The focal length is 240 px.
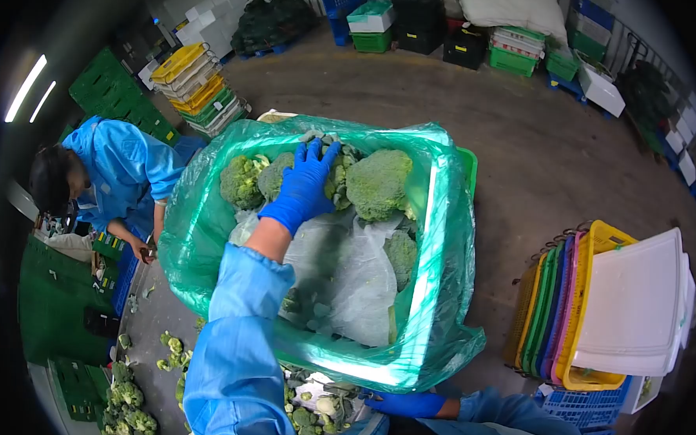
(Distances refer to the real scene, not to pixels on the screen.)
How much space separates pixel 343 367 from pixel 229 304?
0.552 ft

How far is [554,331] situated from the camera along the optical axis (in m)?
0.557

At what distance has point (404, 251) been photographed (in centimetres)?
43.2

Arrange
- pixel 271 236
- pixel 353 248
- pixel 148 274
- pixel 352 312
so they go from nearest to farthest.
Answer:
pixel 271 236
pixel 352 312
pixel 353 248
pixel 148 274

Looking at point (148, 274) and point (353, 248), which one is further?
point (148, 274)

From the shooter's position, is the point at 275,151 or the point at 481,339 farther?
the point at 275,151

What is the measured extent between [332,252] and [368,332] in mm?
172

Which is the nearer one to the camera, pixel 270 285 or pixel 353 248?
pixel 270 285

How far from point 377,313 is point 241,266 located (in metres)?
0.227

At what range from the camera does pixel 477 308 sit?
4.170 feet

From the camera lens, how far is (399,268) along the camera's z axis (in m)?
0.426

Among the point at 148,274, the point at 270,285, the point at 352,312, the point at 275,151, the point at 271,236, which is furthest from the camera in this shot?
the point at 148,274

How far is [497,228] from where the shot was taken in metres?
1.294

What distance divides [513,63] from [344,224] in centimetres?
272.1

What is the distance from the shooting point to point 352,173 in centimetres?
41.2

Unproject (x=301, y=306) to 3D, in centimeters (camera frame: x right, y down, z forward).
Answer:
(-9.1, 17.2, 44.0)

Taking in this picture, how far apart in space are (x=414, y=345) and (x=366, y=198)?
0.235 meters

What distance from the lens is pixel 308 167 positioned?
386 millimetres

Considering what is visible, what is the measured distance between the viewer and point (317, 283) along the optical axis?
46.1 cm

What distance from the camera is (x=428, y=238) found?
1.044ft

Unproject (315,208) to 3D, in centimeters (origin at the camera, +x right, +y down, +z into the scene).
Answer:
(-5.1, -1.3, 37.6)

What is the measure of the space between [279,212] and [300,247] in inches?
7.34

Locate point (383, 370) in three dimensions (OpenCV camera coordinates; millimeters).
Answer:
(43, 193, 258)
